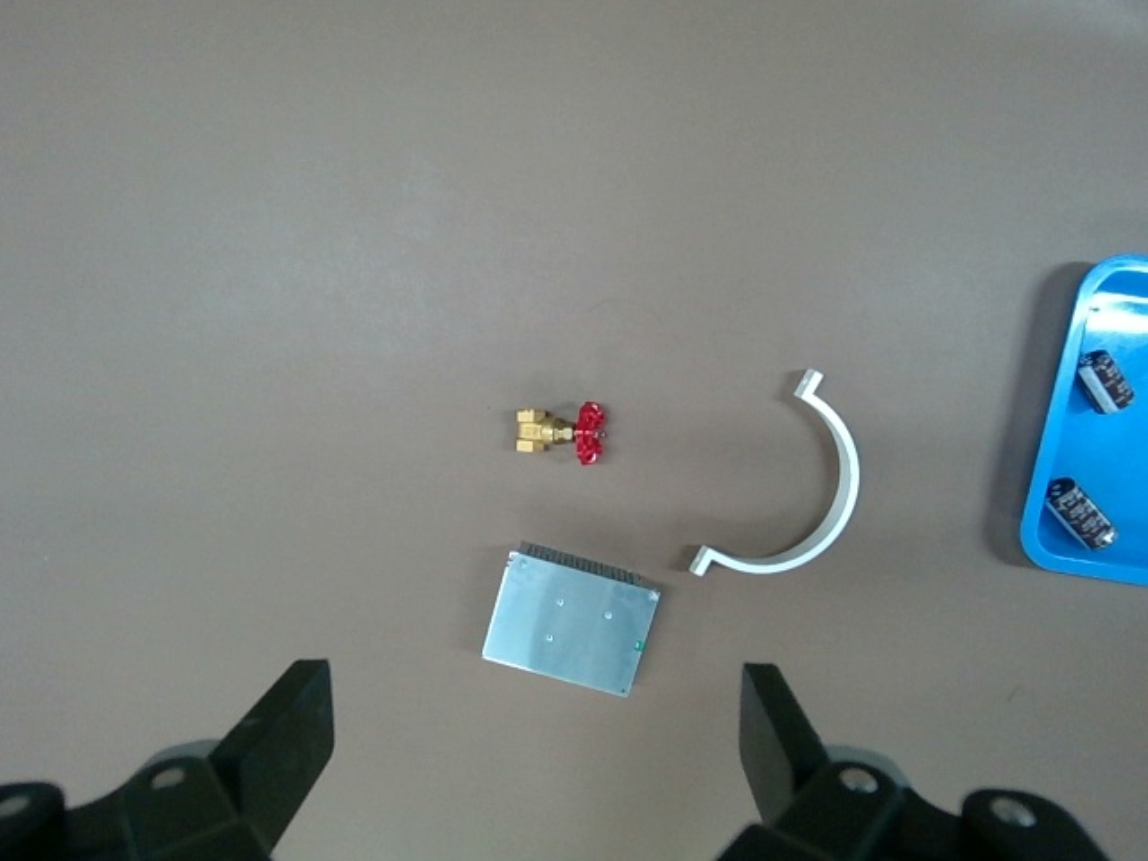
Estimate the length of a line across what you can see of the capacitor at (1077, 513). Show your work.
True span: about 6.9 cm
Edge pixels: (1050, 482), (1106, 546)
Span in the image = sqrt((1106 - 1050)^2 + (546 - 482)^2) = 85 px
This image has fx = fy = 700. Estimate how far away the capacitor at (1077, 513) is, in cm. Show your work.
Distance from the camera = focal length * true span / span in the image = 700 * 6.9 / 85 = 56.8 cm
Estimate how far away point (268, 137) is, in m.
0.574
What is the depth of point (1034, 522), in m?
0.574
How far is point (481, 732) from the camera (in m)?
0.637
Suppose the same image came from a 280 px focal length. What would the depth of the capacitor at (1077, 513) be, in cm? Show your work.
Distance from the camera = focal length * true span / span in the image = 280 * 6.9 / 85 = 22.7 cm
